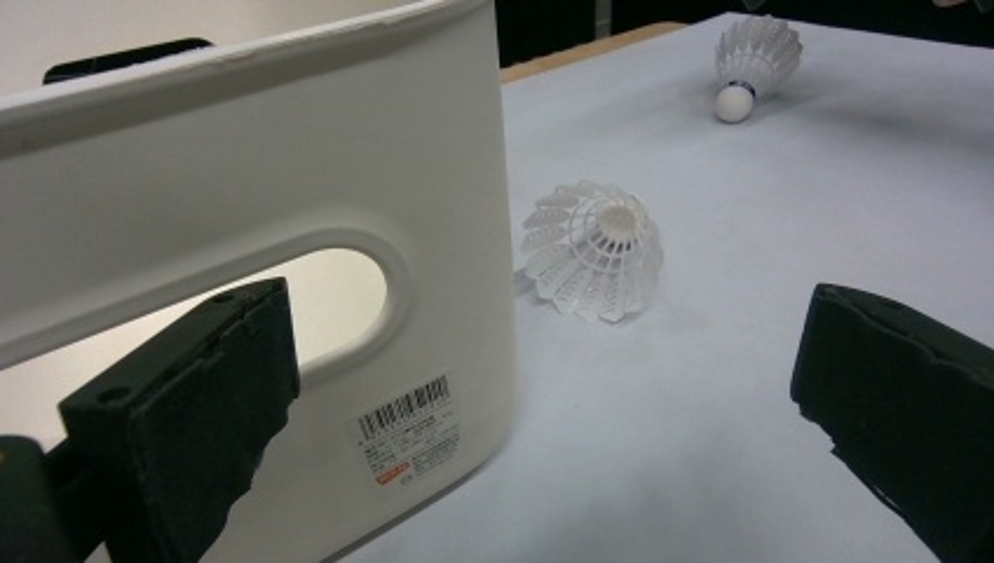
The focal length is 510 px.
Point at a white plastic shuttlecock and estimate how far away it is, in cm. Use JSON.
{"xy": [591, 240], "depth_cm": 27.1}
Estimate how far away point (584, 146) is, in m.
0.375
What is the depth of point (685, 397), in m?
0.198
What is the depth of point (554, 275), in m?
0.262
